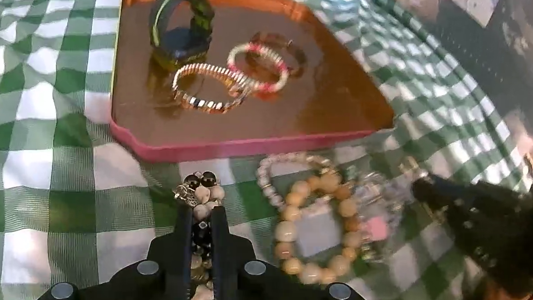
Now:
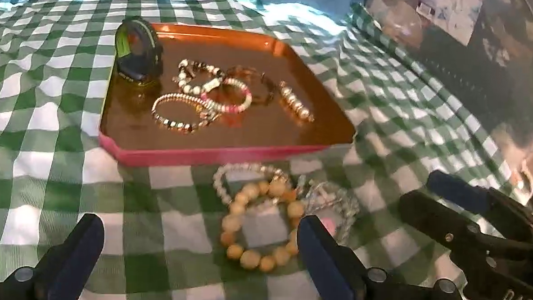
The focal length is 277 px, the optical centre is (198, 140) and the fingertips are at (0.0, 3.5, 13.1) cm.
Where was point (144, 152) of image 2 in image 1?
[172, 146]
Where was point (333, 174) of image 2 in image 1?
[376, 161]
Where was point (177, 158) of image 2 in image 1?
[212, 151]
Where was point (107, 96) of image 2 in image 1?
[115, 70]
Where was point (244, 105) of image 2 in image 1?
[280, 82]
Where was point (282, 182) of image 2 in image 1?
[332, 175]
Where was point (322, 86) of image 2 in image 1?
[352, 58]
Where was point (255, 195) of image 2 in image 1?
[307, 194]
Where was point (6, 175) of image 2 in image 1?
out of view
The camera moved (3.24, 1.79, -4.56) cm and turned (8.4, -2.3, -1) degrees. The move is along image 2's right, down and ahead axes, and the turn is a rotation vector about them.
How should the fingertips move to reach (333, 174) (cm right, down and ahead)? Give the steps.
Match in image 1: (376, 161)
Lens distortion: too large to triangulate
Depth by eye ≈ 23.2 cm
Right of the camera ≈ 12.4 cm
Down from the camera ≈ 3.1 cm
Offset = (right, down, depth) - fingertips = (12.4, 3.1, 23.2) - (0.0, 3.5, 13.1) = (12.4, -0.4, 10.1) cm
Is that point where the fingertips would close? no
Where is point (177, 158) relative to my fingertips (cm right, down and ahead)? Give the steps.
Match in image 1: (212, 151)
Lens distortion: small
Corrected for the turn = (212, 151) rotated by (-8.4, 2.3, 1) degrees = (223, 193)
Shift in x = 223 - 177 = 46 px
Pixels from centre = 223 - 198 = 25 px
Depth = (focal length × move right - pixels from centre × move ahead) / shift = (277 × 3.24 - 25 × (-4.56)) / 46 = (897.48 - (-114)) / 46 = 1011.48 / 46 = 22.0 cm
Right of the camera = (x - centre x) × depth / focal length = (177 - 198) × 22.0 / 277 = -1.7 cm
Down from the camera = (y - centre y) × depth / focal length = (158 - 140) × 22.0 / 277 = 1.4 cm
Offset = (right, down, depth) - fingertips = (-1.7, 1.4, 22.0) - (0.0, 3.5, 13.1) = (-1.7, -2.1, 8.9) cm
Is that point where the fingertips would close? no
